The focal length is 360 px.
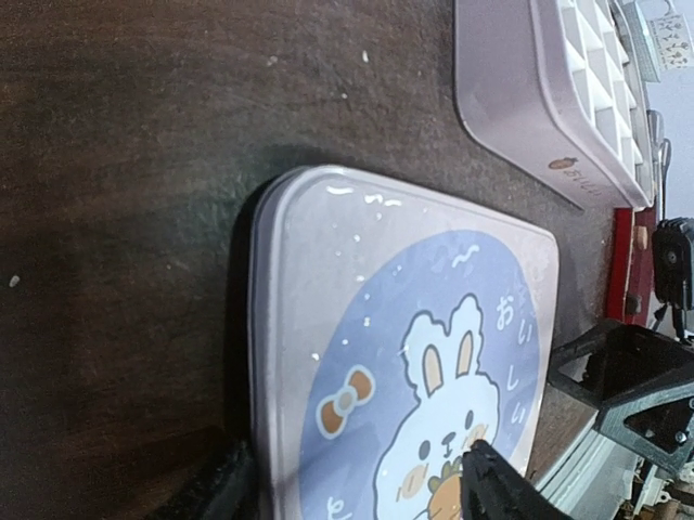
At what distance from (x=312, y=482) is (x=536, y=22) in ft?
0.615

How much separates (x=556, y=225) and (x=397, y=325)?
162mm

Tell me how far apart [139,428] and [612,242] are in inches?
15.54

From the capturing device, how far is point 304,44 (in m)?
0.108

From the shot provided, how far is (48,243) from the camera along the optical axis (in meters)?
0.070

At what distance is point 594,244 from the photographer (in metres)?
0.270

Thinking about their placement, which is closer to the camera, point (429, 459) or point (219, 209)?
point (219, 209)

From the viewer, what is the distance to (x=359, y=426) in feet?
0.367

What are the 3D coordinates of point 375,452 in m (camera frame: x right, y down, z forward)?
(0.007, 0.064, 0.118)

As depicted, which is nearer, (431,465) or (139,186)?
(139,186)

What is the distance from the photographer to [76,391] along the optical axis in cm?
7.5

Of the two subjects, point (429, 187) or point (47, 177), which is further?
point (429, 187)

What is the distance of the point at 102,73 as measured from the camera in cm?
7.3

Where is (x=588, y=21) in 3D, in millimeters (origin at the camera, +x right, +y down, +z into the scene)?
(155, -167, 171)

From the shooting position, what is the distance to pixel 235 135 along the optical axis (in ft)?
0.323

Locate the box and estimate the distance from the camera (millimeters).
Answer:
(521, 98), 128 millimeters

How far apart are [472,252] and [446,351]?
0.139ft

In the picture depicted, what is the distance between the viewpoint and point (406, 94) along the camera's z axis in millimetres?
135
